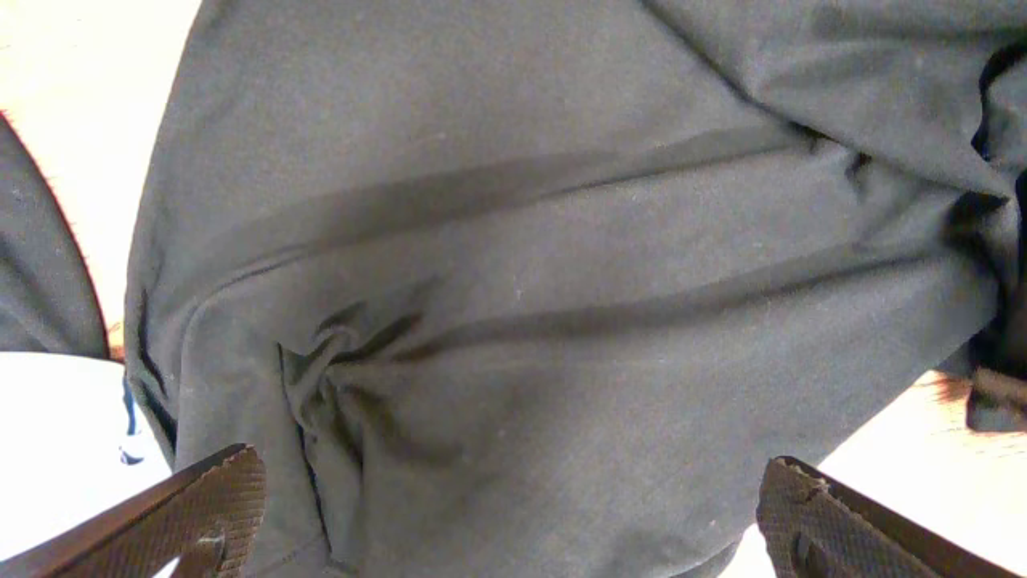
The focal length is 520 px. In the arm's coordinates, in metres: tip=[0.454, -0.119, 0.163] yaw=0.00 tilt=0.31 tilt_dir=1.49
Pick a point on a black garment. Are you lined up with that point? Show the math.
Black garment: pixel (565, 246)
Going straight down, the gripper lands at: (505, 310)
Gap right in the picture ≈ 0.029 m
Gap up in the picture ≈ 0.032 m
Picture right, in the arm's axes = (cos(yaw), sin(yaw)) = (cos(0.00), sin(0.00)) = (1.000, 0.000)
Picture up, in the arm's axes = (-sin(yaw), cos(yaw)) = (0.000, 1.000)
Move = gap right × picture right + gap up × picture up = 0.029 × (1.000, 0.000) + 0.032 × (0.000, 1.000) = (0.029, 0.032) m
Target = tip + move = (0.454, -0.119) + (0.029, 0.032) = (0.483, -0.087) m
Distance to move = √(0.029² + 0.032²) = 0.043 m
Lined up (within 0.02 m)? 0.043 ≥ 0.02, so no
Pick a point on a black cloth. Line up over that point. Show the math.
Black cloth: pixel (52, 323)
Going straight down, the gripper lands at: (505, 310)
Gap right in the picture ≈ -0.213 m
Gap up in the picture ≈ -0.004 m
Picture right, in the arm's axes = (cos(yaw), sin(yaw)) = (cos(0.00), sin(0.00)) = (1.000, 0.000)
Picture up, in the arm's axes = (-sin(yaw), cos(yaw)) = (0.000, 1.000)
Move = gap right × picture right + gap up × picture up = -0.213 × (1.000, 0.000) + (-0.004) × (0.000, 1.000) = (-0.213, -0.004) m
Target = tip + move = (0.454, -0.119) + (-0.213, -0.004) = (0.241, -0.123) m
Distance to move = √((-0.213)² + (-0.004)²) = 0.213 m
Lined up already (within 0.02 m)? 0.213 ≥ 0.02, so no
